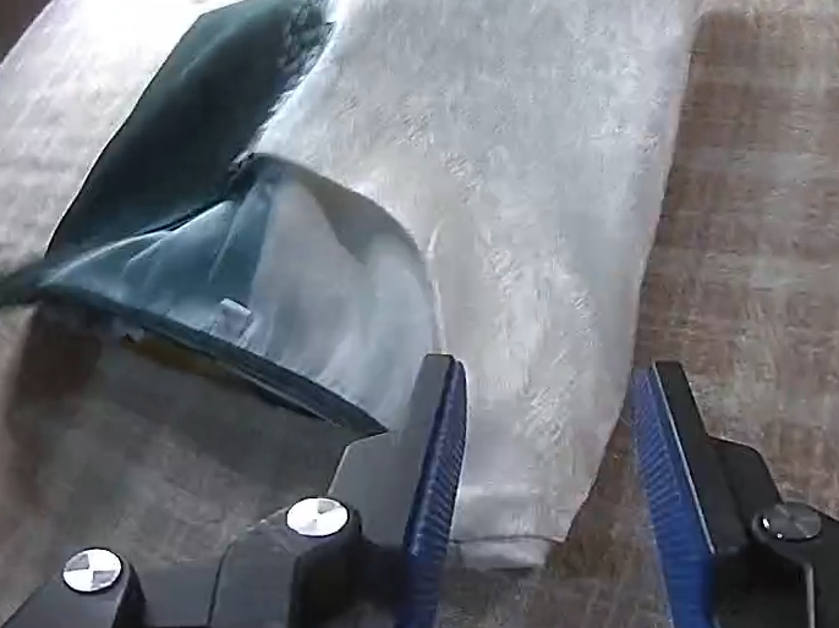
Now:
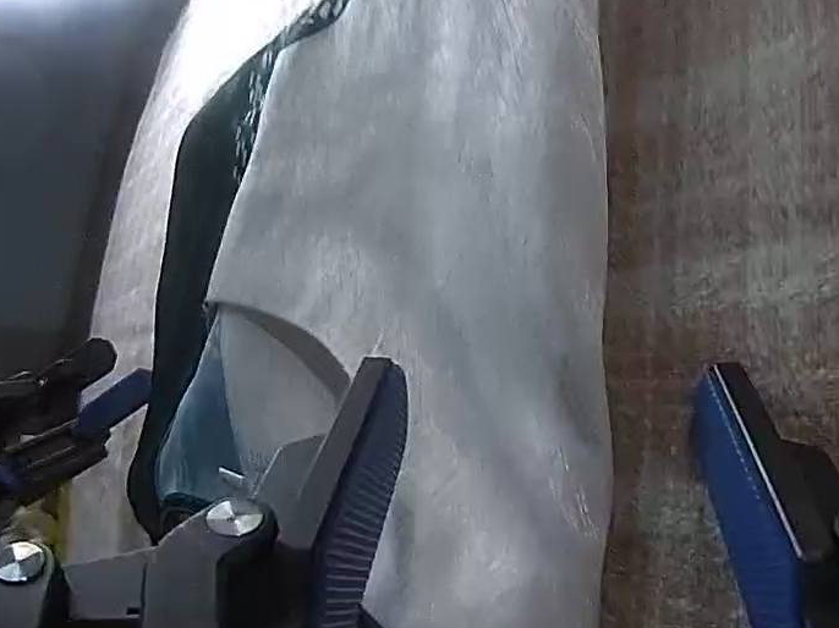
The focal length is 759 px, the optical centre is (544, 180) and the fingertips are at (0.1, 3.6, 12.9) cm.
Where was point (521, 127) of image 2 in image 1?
[614, 149]
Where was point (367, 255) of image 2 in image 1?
[442, 173]
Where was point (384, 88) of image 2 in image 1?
[482, 66]
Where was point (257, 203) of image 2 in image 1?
[331, 95]
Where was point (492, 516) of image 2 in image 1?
[554, 372]
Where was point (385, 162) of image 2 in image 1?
[473, 118]
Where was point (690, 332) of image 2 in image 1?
[708, 291]
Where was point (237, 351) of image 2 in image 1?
[287, 205]
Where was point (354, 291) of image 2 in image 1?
[423, 192]
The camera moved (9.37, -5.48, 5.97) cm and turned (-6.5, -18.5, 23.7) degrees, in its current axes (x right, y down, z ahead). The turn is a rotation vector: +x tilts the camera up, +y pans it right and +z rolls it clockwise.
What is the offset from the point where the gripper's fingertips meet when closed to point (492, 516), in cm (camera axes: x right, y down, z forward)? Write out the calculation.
Same point in image 1: (554, 372)
Lens distortion: large, but it has little effect on this depth
Corrected for the turn = (554, 372) rotated by (6.5, 18.5, -23.7) degrees = (864, 222)
Parallax in x = 864 − 492 = 372 px
Pixels from centre = 864 − 544 = 320 px
Depth = (focal length × move right − pixels from centre × move ahead) / parallax = (759 × 9.37 − 320 × 5.97) / 372 = (7111.83 − 1910.4) / 372 = 5201.43 / 372 = 14.0 cm
Right of the camera ≈ -1.0 cm
Down from the camera ≈ 6.7 cm
Offset = (right, down, depth) − fingertips = (-1.0, 6.7, 14.0) − (0.1, 3.6, 12.9) = (-1.1, 3.1, 1.1) cm
Between the fingers? no
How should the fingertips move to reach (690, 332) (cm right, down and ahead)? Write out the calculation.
Same point in image 1: (708, 291)
Lens distortion: small
Corrected for the turn = (708, 291) rotated by (6.5, 18.5, -23.7) degrees = (1004, 75)
Parallax in x = 1004 − 690 = 314 px
Pixels from centre = 1004 − 544 = 460 px
Depth = (focal length × move right − pixels from centre × move ahead) / parallax = (759 × 9.37 − 460 × 5.97) / 314 = (7111.83 − 2746.2) / 314 = 4365.63 / 314 = 13.9 cm
Right of the camera = (x − centre x) × depth / focal length = (690 − 544) × 13.9 / 759 = 2.7 cm
Down from the camera = (y − centre y) × depth / focal length = (332 − 180) × 13.9 / 759 = 2.8 cm
Offset = (right, down, depth) − fingertips = (2.7, 2.8, 13.9) − (0.1, 3.6, 12.9) = (2.6, -0.8, 1.0) cm
Between the fingers? maybe
